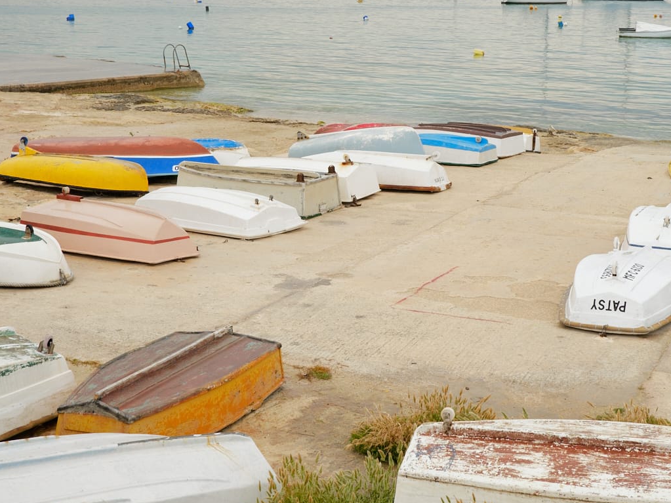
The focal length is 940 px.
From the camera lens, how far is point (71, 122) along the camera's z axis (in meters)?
20.9

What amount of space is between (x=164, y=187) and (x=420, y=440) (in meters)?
8.66

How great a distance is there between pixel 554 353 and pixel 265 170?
6705 millimetres

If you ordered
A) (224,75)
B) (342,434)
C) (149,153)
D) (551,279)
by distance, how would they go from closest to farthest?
(342,434) → (551,279) → (149,153) → (224,75)

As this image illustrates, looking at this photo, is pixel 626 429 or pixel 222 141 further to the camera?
pixel 222 141

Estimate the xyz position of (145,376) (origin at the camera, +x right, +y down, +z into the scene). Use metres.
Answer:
(-1.31, 0.86, 6.73)

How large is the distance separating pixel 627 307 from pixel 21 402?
17.0 ft

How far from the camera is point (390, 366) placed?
25.9 ft

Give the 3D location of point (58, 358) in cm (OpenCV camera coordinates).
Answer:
(-198, 76, 699)

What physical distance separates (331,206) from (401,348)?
5342mm

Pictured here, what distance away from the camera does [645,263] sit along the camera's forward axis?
9270mm

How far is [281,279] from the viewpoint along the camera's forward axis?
33.6ft

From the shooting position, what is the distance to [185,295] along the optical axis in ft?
31.8

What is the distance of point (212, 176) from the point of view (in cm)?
1350

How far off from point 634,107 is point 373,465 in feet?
90.3

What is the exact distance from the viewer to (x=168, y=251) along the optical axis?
1074cm

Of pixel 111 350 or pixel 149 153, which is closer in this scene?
pixel 111 350

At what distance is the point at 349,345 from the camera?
27.4 feet

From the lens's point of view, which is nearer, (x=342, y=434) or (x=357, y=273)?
(x=342, y=434)

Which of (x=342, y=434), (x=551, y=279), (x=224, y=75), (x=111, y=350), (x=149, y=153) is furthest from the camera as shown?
(x=224, y=75)

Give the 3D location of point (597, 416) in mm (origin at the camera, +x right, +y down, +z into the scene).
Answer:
(1880, 1187, 6741)

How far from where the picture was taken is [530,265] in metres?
10.8

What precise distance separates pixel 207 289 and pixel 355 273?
166 centimetres
